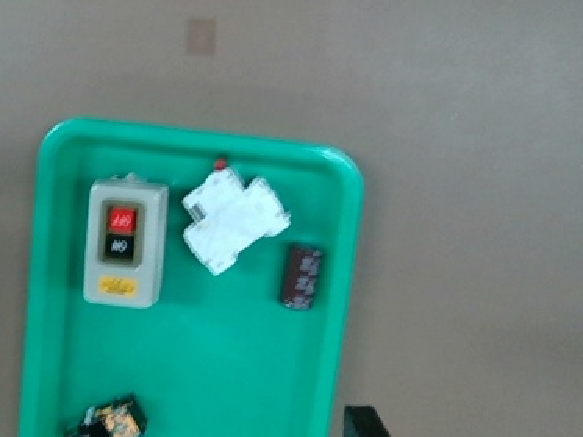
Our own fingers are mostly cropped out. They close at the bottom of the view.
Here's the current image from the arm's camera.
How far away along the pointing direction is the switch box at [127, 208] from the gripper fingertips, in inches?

12.1 in.

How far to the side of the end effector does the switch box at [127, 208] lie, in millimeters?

51 mm to the left.

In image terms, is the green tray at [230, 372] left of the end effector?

No.

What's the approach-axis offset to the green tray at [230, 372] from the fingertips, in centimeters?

35.9 cm.

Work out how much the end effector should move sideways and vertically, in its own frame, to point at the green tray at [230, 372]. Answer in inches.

1.2 in to the right, 5.1 in down.

